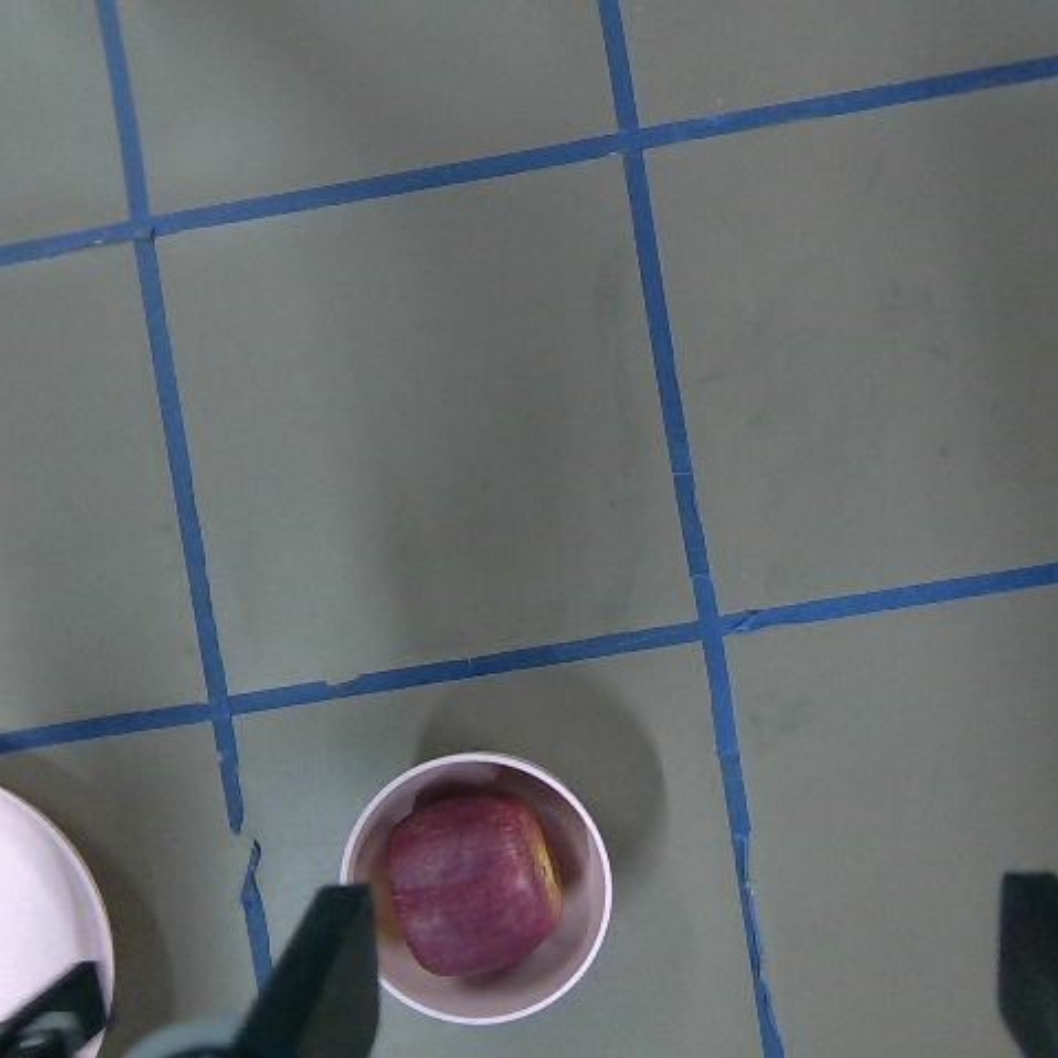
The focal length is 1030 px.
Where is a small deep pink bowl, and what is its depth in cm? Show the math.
Position in the image: (504, 995)
Edge pixels: (432, 760), (531, 1013)
Size in the image = √((531 - 432)² + (1013 - 760)²) = 272 px
Actual size ≈ 11.8 cm
Depth = focal length · actual size / size in the image = 1030 · 11.8 / 272 = 44.7 cm
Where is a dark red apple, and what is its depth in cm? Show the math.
Position in the image: (475, 889)
Edge pixels: (446, 798), (499, 969)
Size in the image = √((499 - 446)² + (969 - 798)²) = 179 px
Actual size ≈ 7.6 cm
Depth = focal length · actual size / size in the image = 1030 · 7.6 / 179 = 43.7 cm
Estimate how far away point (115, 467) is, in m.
0.509
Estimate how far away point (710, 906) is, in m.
0.501
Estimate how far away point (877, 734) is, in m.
0.496
